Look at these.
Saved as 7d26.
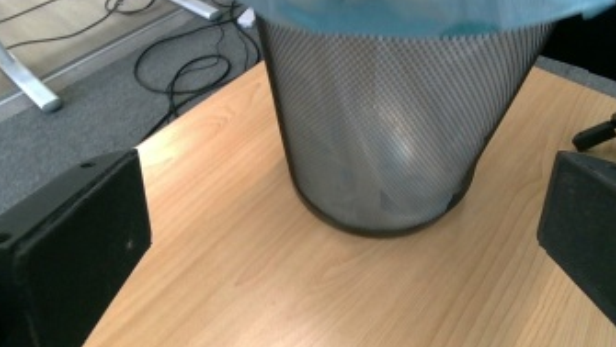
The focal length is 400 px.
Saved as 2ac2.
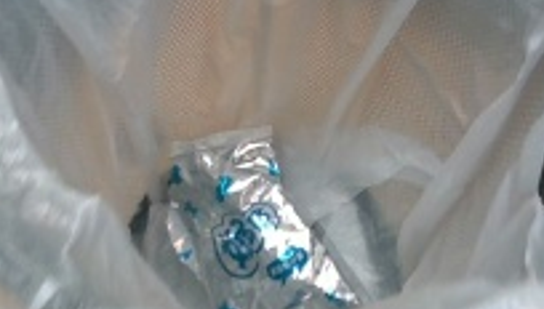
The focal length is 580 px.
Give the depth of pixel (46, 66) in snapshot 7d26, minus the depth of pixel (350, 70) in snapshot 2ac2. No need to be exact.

1259 millimeters

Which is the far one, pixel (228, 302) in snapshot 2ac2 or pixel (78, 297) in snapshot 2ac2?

pixel (228, 302) in snapshot 2ac2

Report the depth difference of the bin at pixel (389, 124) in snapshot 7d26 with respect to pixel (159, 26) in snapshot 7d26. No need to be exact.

-1497 millimeters

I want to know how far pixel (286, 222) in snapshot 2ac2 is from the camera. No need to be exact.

405 millimeters

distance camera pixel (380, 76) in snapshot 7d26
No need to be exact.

231 millimeters

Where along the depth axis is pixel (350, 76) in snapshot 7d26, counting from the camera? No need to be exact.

238 millimeters

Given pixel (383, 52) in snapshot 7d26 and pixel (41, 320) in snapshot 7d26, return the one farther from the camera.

pixel (383, 52) in snapshot 7d26

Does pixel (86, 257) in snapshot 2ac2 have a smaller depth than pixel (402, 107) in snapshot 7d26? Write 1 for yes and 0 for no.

1

